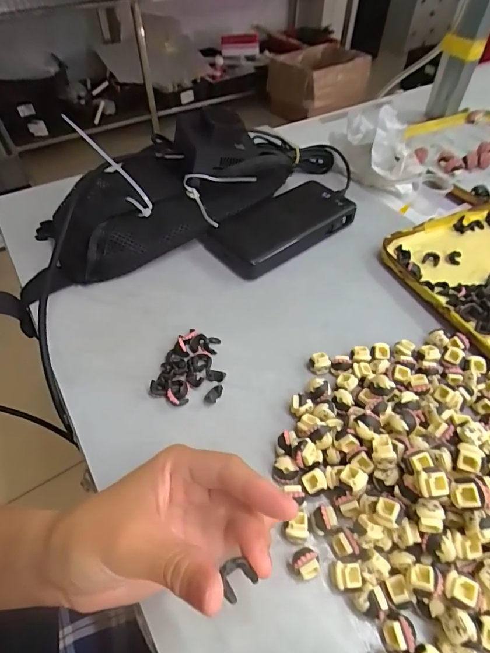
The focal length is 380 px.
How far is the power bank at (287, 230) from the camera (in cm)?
40.8
